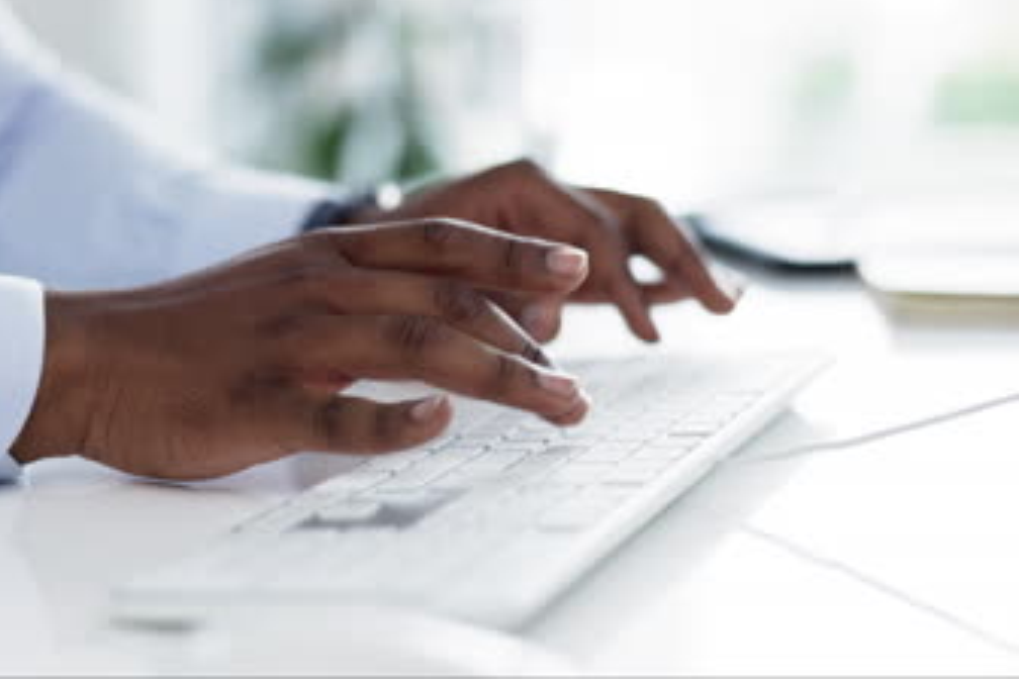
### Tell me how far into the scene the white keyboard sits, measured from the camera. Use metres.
0.937

